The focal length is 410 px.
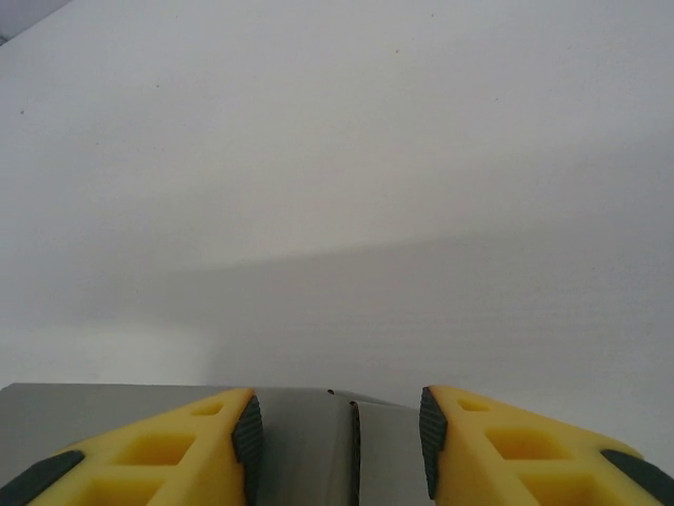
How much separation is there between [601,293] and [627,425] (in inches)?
1.92

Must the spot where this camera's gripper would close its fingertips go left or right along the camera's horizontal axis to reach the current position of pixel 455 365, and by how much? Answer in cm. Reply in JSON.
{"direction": "right", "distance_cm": 5.0}

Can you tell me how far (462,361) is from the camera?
181 millimetres

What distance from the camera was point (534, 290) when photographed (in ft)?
0.575

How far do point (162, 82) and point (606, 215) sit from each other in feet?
1.185

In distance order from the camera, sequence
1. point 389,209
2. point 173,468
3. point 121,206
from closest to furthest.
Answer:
point 173,468, point 389,209, point 121,206

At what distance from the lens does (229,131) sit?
302 mm

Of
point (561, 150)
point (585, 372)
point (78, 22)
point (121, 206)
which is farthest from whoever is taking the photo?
point (78, 22)

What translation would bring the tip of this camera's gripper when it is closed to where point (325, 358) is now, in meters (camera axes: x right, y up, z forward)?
(-0.008, -0.019, 0.118)

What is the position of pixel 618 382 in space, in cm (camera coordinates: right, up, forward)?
(10.5, -4.9, 15.2)

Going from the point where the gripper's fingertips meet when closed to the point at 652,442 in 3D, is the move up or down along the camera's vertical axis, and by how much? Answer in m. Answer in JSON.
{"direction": "down", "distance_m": 0.031}

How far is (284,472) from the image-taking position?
0.299ft

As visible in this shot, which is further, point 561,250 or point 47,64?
point 47,64

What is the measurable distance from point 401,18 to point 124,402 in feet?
0.836

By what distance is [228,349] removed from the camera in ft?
0.799

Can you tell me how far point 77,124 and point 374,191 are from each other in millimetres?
365

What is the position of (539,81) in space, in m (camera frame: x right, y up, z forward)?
(0.099, 0.084, 0.201)

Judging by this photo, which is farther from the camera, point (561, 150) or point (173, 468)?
point (561, 150)

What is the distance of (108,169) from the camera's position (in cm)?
36.7

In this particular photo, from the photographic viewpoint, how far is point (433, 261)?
0.200 metres

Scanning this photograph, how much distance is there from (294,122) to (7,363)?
32.5 centimetres

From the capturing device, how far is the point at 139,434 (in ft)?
0.231

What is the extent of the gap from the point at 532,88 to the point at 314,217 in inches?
5.20

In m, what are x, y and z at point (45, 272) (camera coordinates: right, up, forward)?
(-0.265, -0.018, 0.368)

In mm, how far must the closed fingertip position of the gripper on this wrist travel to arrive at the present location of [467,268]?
118

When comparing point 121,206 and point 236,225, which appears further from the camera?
point 121,206

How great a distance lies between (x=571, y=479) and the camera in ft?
0.191
